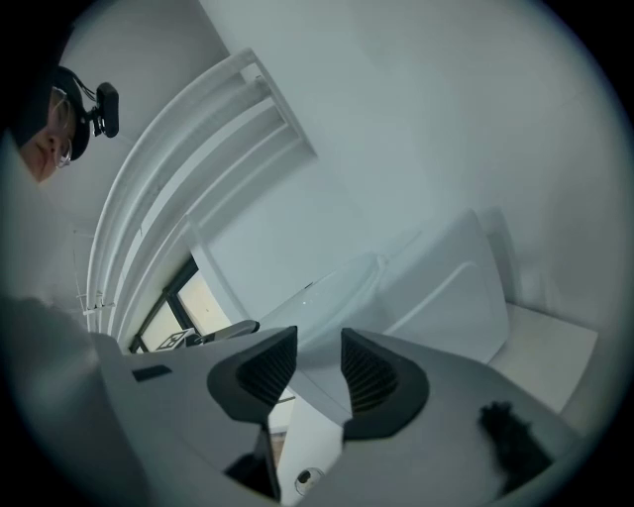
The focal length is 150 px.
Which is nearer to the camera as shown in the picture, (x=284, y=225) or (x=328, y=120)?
(x=328, y=120)

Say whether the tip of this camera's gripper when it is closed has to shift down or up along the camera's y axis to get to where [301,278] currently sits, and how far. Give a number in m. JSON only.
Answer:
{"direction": "down", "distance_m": 0.083}

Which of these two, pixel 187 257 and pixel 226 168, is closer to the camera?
pixel 226 168

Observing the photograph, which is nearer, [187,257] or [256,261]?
[256,261]

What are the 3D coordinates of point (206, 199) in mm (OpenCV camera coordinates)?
(-780, -376, 859)

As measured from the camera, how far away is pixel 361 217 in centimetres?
76.1

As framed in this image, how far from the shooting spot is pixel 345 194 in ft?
2.520

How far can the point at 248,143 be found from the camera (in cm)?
82.0

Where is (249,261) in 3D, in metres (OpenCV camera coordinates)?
(-0.412, 0.048, 0.830)

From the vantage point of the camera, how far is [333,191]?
0.775 m

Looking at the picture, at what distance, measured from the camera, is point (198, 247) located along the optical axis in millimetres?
818

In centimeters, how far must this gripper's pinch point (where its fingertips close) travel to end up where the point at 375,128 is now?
42.6

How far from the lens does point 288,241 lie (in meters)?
0.803

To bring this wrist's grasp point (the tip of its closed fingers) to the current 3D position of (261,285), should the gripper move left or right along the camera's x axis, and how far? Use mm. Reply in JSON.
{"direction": "left", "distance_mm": 331}

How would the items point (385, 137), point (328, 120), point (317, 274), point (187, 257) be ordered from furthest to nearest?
point (187, 257)
point (317, 274)
point (328, 120)
point (385, 137)

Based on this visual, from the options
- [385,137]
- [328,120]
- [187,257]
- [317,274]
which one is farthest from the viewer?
[187,257]

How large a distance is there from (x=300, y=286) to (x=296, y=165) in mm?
696

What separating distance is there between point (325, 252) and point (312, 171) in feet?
1.518

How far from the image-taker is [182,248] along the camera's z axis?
94.5 cm

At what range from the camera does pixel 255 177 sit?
822mm

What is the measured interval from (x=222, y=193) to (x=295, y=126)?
626 millimetres

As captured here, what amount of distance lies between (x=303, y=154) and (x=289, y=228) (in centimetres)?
45.4

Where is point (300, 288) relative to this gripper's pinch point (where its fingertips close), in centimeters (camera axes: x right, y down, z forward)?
(-9.4, 13.8, 69.5)

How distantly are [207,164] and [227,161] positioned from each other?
137mm

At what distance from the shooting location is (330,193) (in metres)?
0.777

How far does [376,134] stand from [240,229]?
2.726 ft

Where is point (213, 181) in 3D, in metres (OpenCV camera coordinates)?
(-0.734, -0.502, 0.852)
